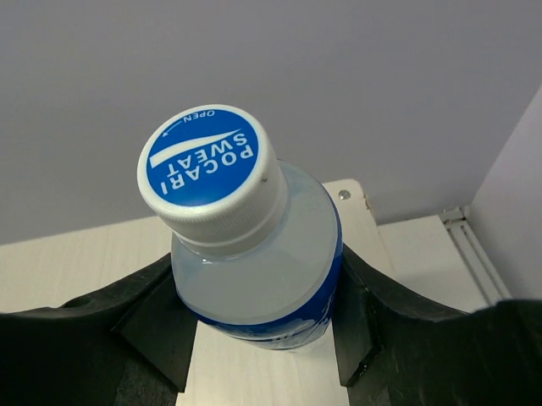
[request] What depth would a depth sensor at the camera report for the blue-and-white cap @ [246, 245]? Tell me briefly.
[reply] 0.089 metres or so.
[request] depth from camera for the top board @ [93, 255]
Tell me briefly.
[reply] 0.324 metres.
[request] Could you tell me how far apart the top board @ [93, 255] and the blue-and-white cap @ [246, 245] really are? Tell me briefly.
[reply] 0.294 metres
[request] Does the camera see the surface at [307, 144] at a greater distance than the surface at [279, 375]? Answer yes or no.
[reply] Yes
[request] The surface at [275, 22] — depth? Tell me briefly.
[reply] Somewhere near 0.354 metres.
